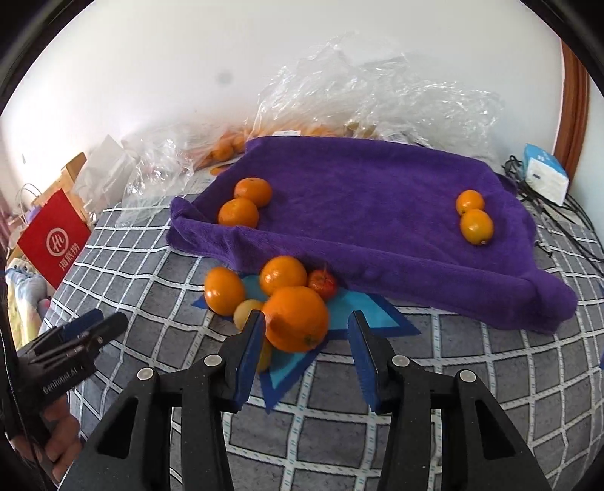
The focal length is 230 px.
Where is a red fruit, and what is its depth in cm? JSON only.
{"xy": [321, 282], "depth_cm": 15.9}
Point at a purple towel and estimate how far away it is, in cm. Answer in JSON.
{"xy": [368, 208], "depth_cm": 22.6}
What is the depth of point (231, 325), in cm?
16.2
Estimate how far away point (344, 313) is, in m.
0.161
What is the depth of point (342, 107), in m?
0.334
